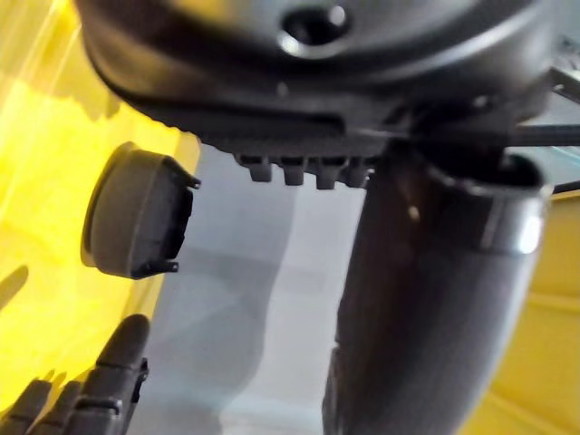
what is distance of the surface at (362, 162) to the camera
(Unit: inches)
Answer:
5in
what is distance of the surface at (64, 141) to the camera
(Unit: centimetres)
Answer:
18cm
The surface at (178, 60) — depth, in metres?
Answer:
0.04m
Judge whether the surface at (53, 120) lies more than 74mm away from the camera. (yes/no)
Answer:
yes
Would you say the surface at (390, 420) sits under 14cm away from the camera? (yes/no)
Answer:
yes
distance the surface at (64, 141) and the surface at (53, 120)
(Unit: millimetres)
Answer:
19mm
